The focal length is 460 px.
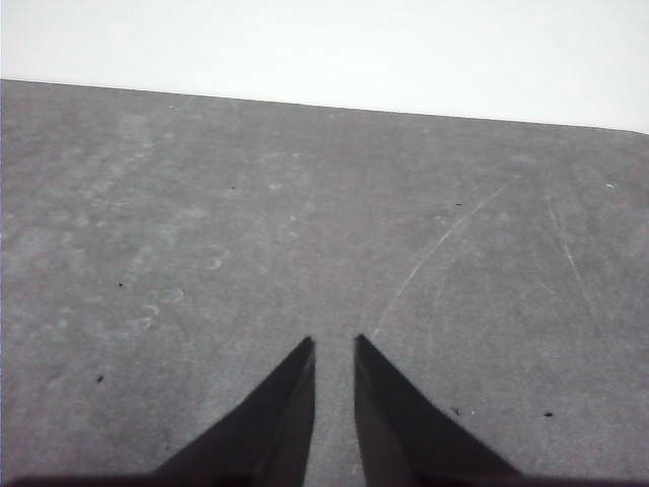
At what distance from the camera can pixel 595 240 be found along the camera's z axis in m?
0.425

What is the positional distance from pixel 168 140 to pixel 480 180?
364mm

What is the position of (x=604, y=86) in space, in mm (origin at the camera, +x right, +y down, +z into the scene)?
(381, -218, 642)

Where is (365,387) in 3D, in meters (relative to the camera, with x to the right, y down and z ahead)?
(0.007, 0.031, 0.098)

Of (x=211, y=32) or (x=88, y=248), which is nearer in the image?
(x=88, y=248)

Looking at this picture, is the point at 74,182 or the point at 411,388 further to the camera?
the point at 74,182

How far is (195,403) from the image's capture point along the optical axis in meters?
0.246

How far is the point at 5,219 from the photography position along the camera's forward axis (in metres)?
0.373

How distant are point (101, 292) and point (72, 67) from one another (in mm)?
501

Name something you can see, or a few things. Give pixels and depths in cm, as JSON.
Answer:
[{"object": "thin light scratch", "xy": [442, 238], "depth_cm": 40.7}]

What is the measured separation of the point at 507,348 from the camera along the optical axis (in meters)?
0.300

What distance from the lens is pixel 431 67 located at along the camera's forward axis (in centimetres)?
63.8

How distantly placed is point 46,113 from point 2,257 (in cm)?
32.5

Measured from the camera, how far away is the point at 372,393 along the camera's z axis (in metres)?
0.091

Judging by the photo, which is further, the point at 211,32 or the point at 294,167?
the point at 211,32

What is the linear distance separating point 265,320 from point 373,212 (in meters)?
0.179

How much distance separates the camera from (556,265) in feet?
1.269

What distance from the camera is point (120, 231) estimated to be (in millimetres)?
374
